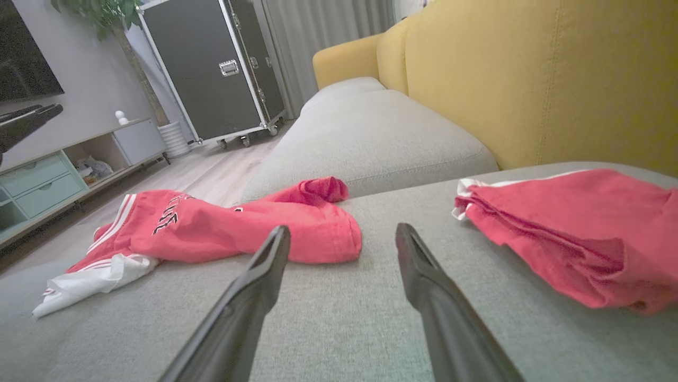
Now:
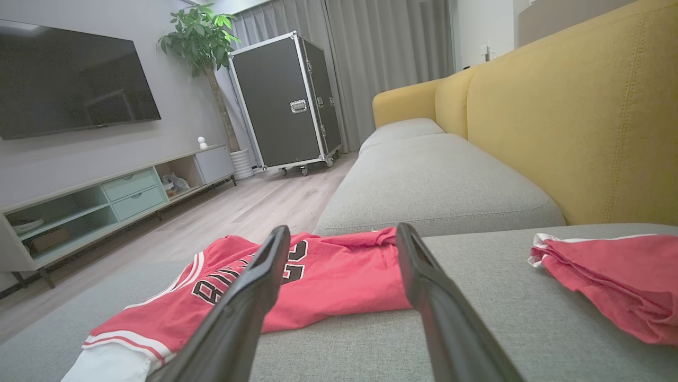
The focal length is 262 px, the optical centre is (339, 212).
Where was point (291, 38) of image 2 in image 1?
out of view
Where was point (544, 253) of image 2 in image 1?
[469, 203]
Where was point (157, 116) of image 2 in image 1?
[58, 90]
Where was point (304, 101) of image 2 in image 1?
[234, 61]
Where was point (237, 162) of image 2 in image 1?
[168, 138]
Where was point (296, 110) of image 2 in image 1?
[227, 73]
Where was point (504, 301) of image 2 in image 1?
hidden
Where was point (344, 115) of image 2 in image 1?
[285, 78]
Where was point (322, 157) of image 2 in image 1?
[263, 125]
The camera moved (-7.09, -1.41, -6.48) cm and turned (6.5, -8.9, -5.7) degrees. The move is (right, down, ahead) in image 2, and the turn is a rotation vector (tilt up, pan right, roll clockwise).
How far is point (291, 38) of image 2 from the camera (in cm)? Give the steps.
Same point in image 1: out of view, so can't triangulate
Depth ≈ 228.1 cm
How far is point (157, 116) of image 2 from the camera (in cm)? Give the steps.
Same point in image 1: (58, 90)
Lens distortion: too large to triangulate
Depth ≈ 242.6 cm
